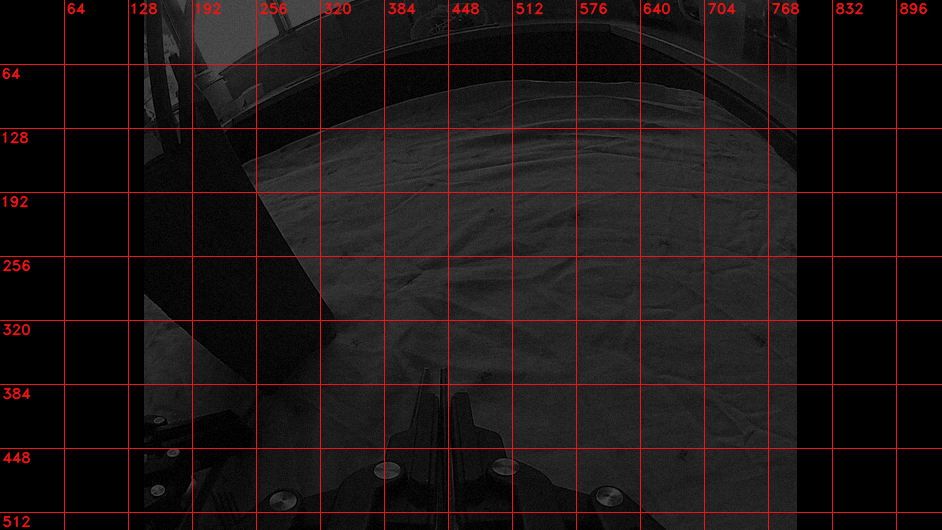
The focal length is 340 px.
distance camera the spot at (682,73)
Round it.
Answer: The distance between the lens and the spot at (682,73) is 50 centimetres.
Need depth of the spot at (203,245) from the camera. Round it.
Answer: The distance from the camera to the spot at (203,245) is 11 centimetres.
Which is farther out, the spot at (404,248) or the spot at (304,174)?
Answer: Between the spot at (404,248) and the spot at (304,174), the object deeper in the scene is the spot at (304,174).
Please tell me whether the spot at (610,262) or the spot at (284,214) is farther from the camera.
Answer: Of the spot at (610,262) and the spot at (284,214), the one farther from the camera is the spot at (284,214).
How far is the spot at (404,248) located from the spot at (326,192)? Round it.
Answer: In the real scene, the spot at (404,248) and the spot at (326,192) are separated by 15 centimetres, point to point.
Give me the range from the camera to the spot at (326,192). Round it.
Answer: The camera is separated from the spot at (326,192) by 31 centimetres.
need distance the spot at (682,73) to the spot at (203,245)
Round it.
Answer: The segment joining the spot at (682,73) and the spot at (203,245) has a length of 77 centimetres.
